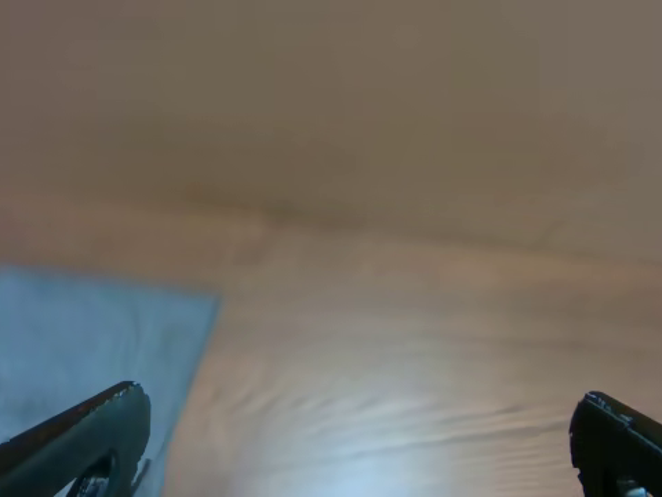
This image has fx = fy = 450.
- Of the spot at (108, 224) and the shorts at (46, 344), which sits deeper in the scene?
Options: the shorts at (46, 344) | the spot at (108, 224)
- the spot at (108, 224)
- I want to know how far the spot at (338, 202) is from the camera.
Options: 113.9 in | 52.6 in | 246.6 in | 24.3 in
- 24.3 in
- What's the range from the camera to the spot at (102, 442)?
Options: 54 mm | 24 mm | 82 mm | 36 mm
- 82 mm
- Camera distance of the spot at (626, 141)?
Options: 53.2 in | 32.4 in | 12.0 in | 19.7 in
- 19.7 in
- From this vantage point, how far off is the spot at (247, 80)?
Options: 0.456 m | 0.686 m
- 0.456 m
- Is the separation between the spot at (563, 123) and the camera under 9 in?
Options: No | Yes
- No
